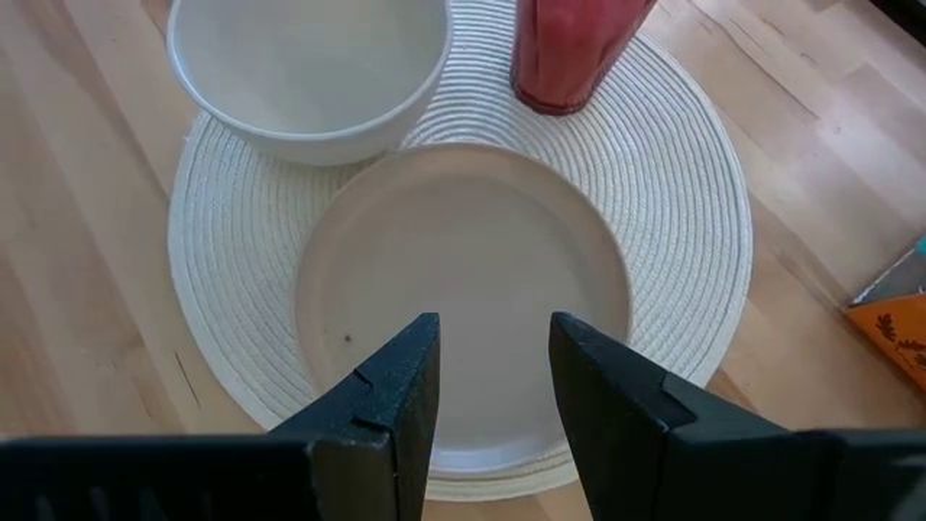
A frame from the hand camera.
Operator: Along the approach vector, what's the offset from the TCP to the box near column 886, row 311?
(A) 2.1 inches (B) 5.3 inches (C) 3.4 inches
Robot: B
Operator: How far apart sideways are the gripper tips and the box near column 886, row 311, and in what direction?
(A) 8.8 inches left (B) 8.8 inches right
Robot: B
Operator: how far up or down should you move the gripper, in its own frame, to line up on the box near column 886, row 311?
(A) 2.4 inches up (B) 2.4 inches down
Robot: B
